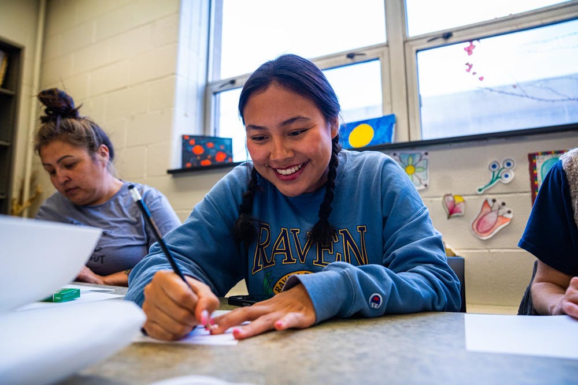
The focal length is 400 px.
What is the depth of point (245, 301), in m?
0.82
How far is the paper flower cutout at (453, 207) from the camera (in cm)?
161.6
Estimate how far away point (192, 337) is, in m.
0.50
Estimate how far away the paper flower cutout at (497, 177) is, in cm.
154.3
